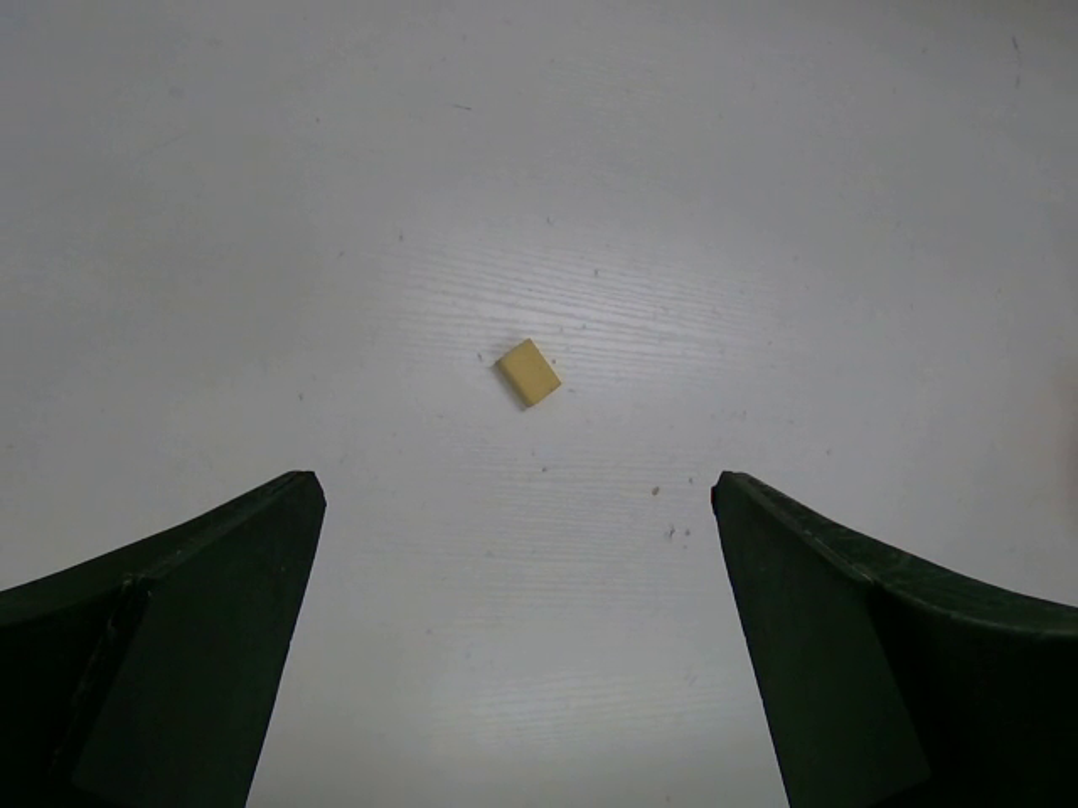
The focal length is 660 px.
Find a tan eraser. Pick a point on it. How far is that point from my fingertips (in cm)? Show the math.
Where the fingertips would meet: at (517, 485), depth ≈ 14.9 cm
Tan eraser: at (529, 372), depth ≈ 36.6 cm
Ahead = object depth - fingertip depth = 36.6 - 14.9 = 21.7 cm
Right of the fingertips ≈ -0.2 cm
Down from the fingertips ≈ -3.9 cm
Straight-line distance = √(ahead² + right² + down²) = √(21.7² + (-0.2)² + (-3.9)²) = 22.0 cm
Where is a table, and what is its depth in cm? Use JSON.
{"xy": [809, 202], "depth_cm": 44.6}
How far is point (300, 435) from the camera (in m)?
0.339
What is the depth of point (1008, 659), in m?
0.058
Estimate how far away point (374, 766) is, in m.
0.335
